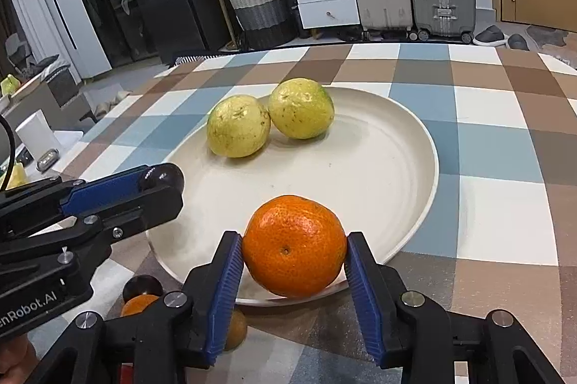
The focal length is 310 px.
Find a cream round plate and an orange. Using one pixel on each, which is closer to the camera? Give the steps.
Cream round plate: at (372, 169), depth ≈ 20.6 cm
Orange: at (294, 241), depth ≈ 10.8 cm
Depths: 10.8 < 20.6
Answer: orange
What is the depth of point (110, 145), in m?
0.352
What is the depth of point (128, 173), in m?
0.158
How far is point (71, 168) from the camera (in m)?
0.340
